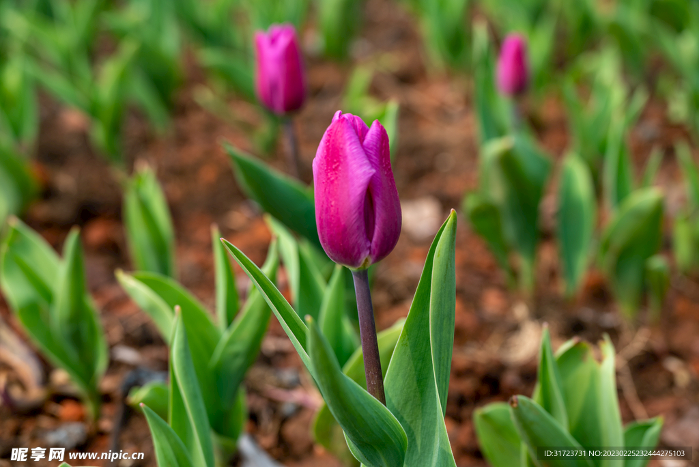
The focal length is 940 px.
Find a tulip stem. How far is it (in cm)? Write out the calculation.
Location: (368, 336)
Opposite edges: (358, 270), (382, 403)
Size in the image = √((382 − 358)² + (403 − 270)²) = 135 px
Physical size ≈ 5.4 cm
Depth = focal length × physical size / size in the image = 940 × 5.4 / 135 = 37.6 cm
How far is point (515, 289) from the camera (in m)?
0.702
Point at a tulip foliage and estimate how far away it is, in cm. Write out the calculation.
Location: (510, 201)
Opposite edges: (510, 137), (523, 289)
Size in the image = √((523 − 510)² + (289 − 137)²) = 153 px
Physical size ≈ 10.3 cm
Depth = focal length × physical size / size in the image = 940 × 10.3 / 153 = 63.3 cm
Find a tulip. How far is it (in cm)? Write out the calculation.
Location: (357, 215)
Opposite edges: (349, 115), (376, 398)
Size in the image = √((376 − 349)² + (398 − 115)²) = 284 px
Physical size ≈ 10.8 cm
Depth = focal length × physical size / size in the image = 940 × 10.8 / 284 = 35.7 cm
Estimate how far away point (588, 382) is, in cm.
45.7
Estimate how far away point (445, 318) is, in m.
0.380
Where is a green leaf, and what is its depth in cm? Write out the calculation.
Location: (240, 343)
Opposite edges: (212, 426), (275, 242)
Size in the image = √((275 − 212)² + (426 − 242)²) = 194 px
Physical size ≈ 9.6 cm
Depth = focal length × physical size / size in the image = 940 × 9.6 / 194 = 46.5 cm
